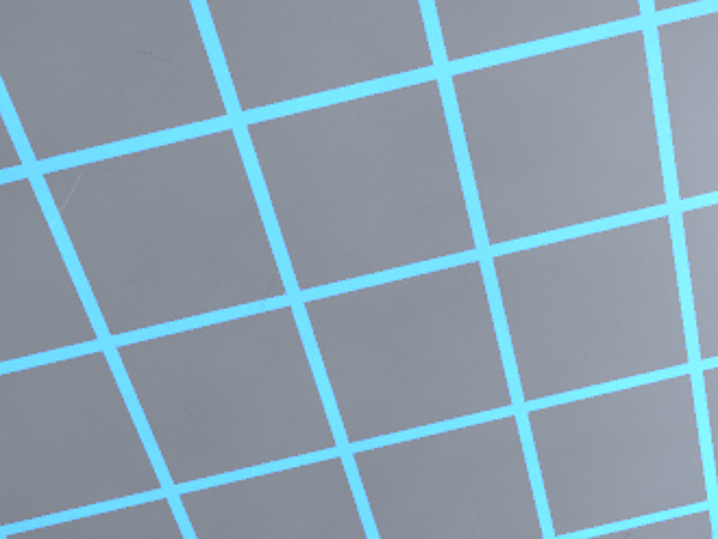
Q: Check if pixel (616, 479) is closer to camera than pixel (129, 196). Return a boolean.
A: false
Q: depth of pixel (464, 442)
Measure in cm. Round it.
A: 23cm
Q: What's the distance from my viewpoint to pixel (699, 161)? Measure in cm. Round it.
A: 20cm
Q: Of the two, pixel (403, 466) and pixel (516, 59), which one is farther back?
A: pixel (403, 466)
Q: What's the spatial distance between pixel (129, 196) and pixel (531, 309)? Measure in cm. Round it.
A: 8cm
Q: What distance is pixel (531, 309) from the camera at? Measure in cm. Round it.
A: 22cm
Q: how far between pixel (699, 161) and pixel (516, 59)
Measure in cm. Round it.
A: 4cm
